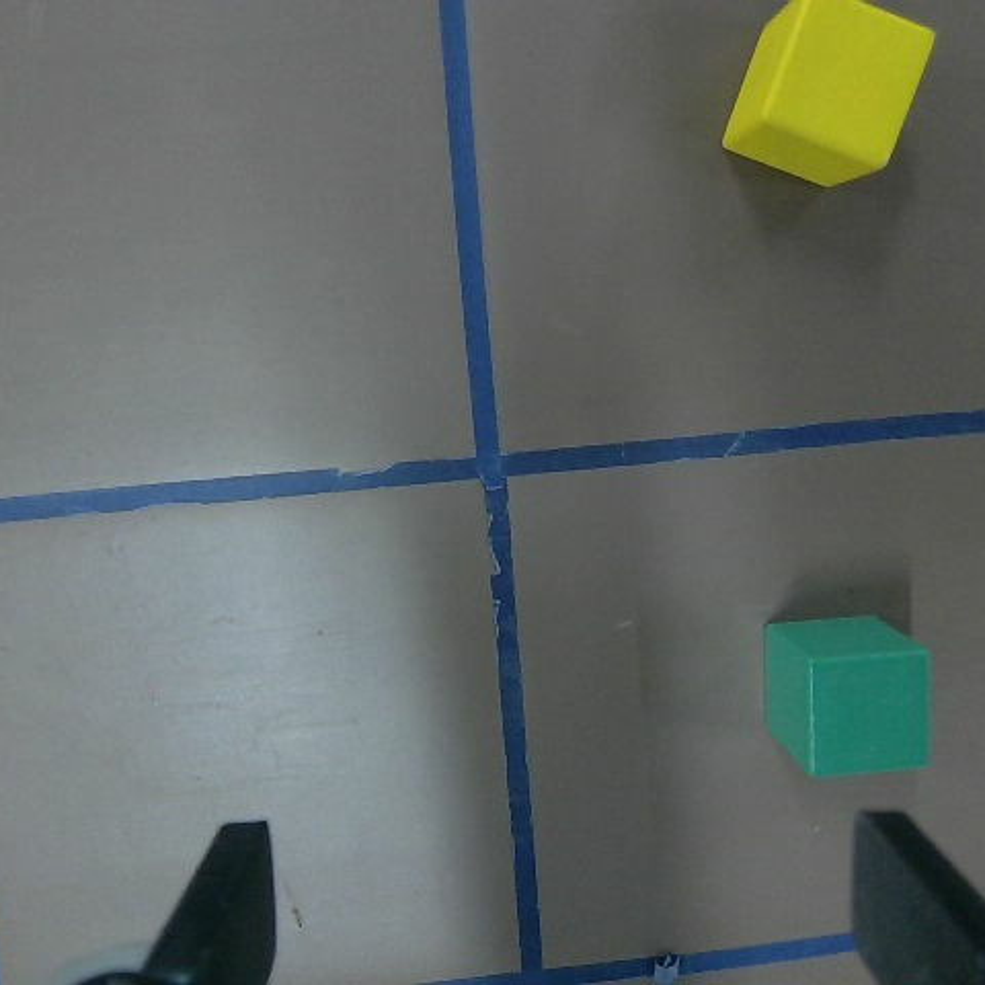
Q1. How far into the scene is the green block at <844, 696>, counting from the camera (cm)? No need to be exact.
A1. 37

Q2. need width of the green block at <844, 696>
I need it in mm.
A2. 67

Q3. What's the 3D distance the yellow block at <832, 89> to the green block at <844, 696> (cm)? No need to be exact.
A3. 22

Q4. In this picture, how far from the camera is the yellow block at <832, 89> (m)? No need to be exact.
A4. 0.33

